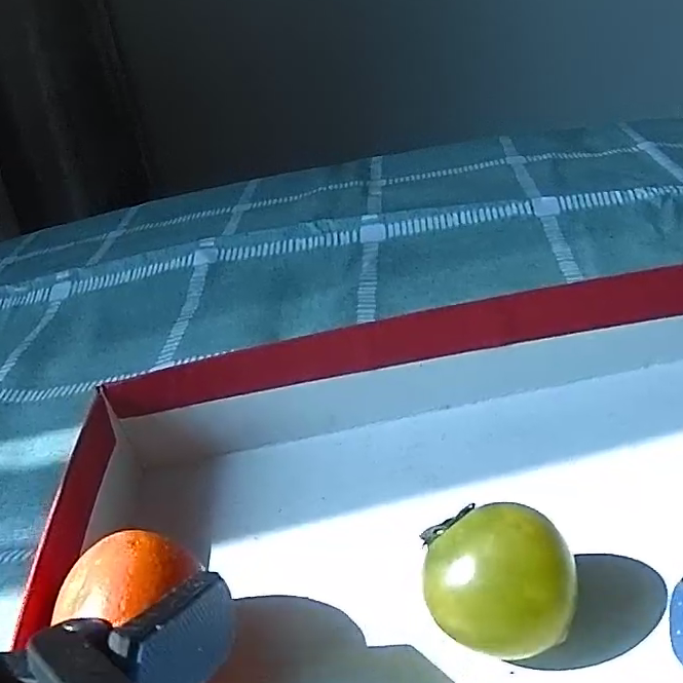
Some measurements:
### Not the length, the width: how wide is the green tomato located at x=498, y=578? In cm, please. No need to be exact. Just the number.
3

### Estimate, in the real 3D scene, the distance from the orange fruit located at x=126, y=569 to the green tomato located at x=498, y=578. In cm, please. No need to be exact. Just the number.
8

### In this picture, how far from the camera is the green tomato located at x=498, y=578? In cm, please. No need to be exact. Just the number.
16

